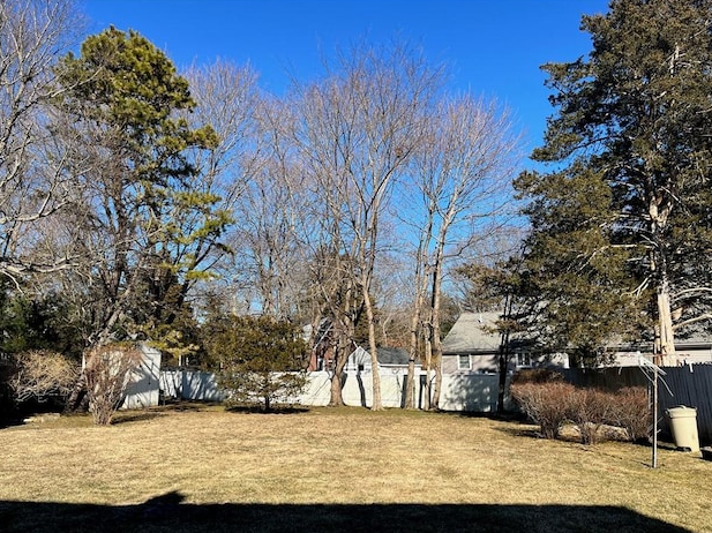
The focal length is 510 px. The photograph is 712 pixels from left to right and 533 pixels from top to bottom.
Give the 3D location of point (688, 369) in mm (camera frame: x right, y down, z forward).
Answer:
(6991, 2173, 10775)

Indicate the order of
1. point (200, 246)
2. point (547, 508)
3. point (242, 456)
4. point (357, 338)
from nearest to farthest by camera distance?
1. point (547, 508)
2. point (242, 456)
3. point (200, 246)
4. point (357, 338)

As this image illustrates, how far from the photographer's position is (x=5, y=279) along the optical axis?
15688 millimetres

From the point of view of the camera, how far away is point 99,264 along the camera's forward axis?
16.3 m

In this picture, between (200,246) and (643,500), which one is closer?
(643,500)

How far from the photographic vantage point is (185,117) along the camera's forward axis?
67.5 feet

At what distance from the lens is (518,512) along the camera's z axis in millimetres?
5472

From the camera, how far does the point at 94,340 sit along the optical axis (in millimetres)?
16970

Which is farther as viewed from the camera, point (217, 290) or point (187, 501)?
point (217, 290)

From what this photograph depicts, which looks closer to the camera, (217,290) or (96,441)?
(96,441)

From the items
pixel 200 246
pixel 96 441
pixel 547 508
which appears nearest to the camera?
pixel 547 508

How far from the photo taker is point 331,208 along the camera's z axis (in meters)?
22.2

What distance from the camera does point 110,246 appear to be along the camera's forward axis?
622 inches

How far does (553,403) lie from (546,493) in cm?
507

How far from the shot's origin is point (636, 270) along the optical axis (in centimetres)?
1376

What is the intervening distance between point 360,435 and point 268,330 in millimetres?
7047

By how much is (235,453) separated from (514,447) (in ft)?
17.7

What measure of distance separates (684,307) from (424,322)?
1185 cm

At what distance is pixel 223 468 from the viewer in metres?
7.67

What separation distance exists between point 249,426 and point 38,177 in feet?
33.0

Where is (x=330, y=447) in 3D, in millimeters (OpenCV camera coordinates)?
(-500, 3554, 10045)

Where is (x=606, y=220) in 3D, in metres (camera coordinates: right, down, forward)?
(6.57, -1.20, 13.47)

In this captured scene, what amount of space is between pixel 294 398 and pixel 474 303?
25.6 meters
